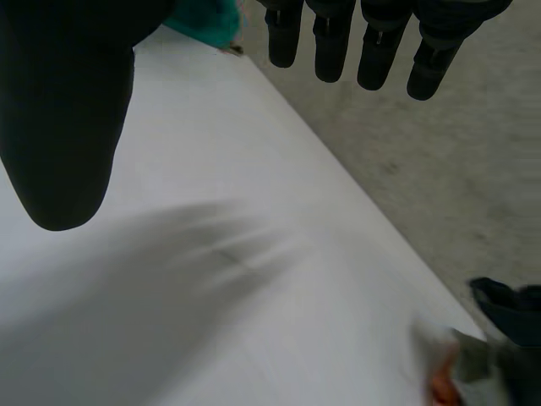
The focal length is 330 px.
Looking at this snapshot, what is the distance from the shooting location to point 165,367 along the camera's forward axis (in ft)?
0.544

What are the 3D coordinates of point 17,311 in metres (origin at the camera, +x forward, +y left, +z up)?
(0.139, 0.105, -0.047)

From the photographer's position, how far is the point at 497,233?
59.3 cm

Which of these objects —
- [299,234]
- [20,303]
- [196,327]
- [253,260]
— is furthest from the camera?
[299,234]

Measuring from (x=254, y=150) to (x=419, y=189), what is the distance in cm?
39.0

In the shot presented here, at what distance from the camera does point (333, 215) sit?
18.33 inches

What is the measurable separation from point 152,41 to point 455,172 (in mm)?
555

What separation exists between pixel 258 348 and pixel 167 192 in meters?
0.131

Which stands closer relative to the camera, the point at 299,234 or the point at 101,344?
the point at 101,344

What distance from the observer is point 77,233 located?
0.598ft

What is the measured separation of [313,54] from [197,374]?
0.702 meters

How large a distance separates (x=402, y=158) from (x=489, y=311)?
16.52 inches

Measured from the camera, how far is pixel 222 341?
200 mm

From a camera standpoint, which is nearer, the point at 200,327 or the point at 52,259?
the point at 52,259

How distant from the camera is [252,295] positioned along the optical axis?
24.5 centimetres

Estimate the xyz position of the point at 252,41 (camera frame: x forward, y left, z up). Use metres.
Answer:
(0.800, 0.037, 0.384)

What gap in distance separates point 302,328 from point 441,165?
50.5cm

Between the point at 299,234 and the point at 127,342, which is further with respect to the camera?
the point at 299,234

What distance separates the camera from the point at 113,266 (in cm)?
18.4

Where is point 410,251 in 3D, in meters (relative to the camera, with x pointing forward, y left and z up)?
(0.635, -0.273, -0.098)

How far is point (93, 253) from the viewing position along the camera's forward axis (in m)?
0.181

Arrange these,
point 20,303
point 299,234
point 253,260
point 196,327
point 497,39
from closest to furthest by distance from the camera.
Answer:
point 20,303 < point 196,327 < point 253,260 < point 299,234 < point 497,39

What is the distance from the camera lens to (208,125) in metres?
0.382
